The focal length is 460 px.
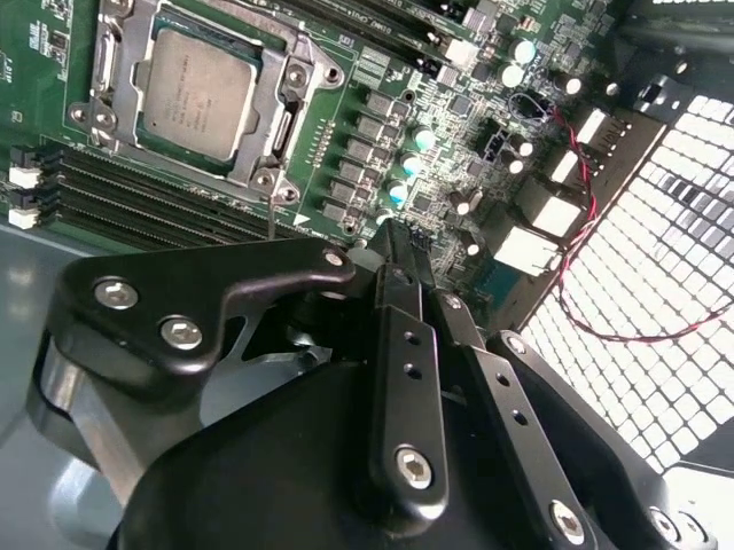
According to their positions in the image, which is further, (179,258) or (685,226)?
(685,226)

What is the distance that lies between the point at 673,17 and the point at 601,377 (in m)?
0.125

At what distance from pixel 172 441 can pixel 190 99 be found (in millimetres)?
157

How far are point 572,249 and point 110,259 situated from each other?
0.556ft

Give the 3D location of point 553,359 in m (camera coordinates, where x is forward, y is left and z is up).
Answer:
(0.177, -0.074, -0.034)

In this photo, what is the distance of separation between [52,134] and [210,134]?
0.241 feet

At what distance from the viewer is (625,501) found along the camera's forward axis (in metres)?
0.080

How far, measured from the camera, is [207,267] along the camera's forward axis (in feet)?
0.288

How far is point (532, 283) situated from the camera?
206 mm

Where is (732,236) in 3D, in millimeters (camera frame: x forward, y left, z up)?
(128, -105, 10)

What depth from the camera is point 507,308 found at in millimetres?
220

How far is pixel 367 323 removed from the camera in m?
0.103

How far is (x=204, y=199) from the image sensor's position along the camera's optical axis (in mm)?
212

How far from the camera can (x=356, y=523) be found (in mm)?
60

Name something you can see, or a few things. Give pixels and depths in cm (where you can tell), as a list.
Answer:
- motherboard [459, 136]: 19.8 cm
- thin lever wire [271, 212]
- cpu cover [257, 44]: 17.4 cm

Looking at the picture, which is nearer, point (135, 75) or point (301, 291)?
point (301, 291)

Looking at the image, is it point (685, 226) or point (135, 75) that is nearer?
point (685, 226)

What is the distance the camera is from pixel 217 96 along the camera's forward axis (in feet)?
0.599
